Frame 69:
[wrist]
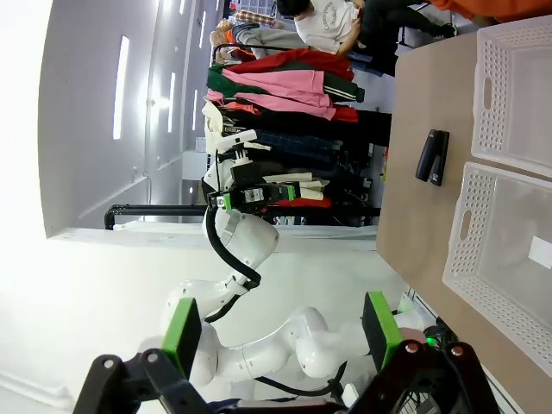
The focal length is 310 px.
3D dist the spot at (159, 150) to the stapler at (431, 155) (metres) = 4.21
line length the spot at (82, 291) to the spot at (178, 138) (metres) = 3.76
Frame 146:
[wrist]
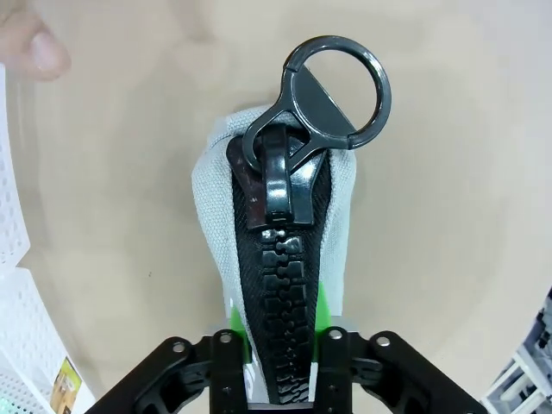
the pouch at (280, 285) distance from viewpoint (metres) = 0.10
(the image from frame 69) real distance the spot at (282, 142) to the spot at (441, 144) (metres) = 1.26
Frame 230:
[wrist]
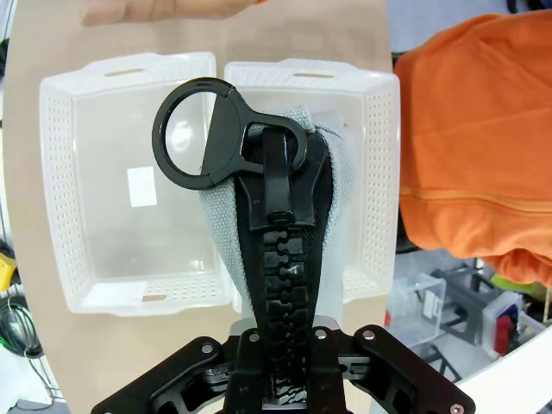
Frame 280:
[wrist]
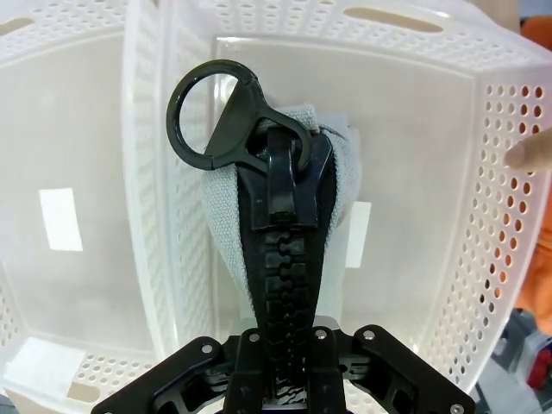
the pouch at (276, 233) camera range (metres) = 0.10
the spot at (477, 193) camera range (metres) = 0.20
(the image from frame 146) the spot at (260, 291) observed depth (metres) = 0.10
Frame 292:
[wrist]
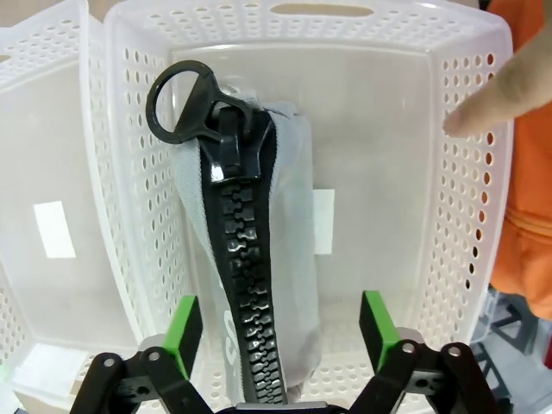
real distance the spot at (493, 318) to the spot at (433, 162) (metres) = 1.55
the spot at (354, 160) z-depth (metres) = 0.21
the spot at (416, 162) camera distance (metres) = 0.21
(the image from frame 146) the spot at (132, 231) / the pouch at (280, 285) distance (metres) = 0.14
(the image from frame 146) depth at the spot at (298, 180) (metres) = 0.09
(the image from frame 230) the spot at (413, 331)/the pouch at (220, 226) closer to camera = pouch at (220, 226)
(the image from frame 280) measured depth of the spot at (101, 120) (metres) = 0.18
